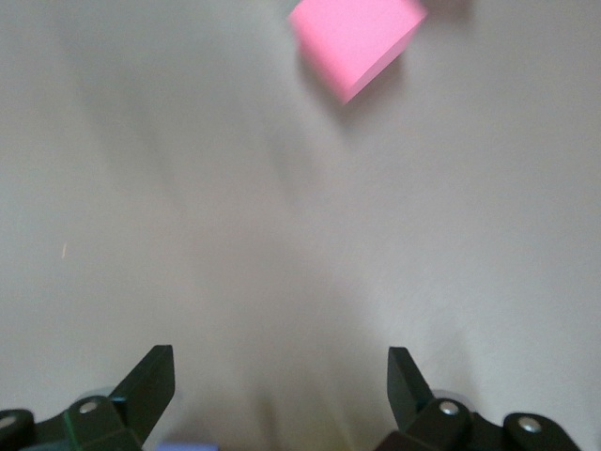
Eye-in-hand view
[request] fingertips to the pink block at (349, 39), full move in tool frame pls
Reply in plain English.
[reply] The TCP reaches the pink block at (349, 39) after a tool-frame translation of 40 millimeters right, 176 millimeters up and 81 millimeters forward.
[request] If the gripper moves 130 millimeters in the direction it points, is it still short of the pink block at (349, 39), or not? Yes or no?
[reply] No
